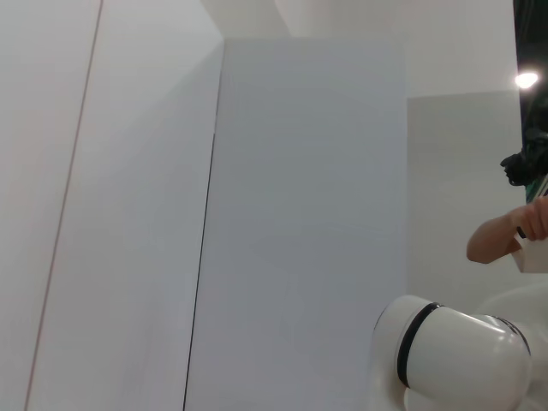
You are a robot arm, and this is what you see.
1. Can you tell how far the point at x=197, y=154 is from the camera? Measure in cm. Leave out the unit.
103.7
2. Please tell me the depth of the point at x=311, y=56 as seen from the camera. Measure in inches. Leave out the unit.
44.6
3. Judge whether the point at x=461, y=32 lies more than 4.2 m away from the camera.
No.
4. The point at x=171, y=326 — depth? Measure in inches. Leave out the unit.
36.1
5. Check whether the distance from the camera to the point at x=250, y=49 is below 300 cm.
Yes.
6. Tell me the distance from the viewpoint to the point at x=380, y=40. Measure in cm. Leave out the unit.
111.2
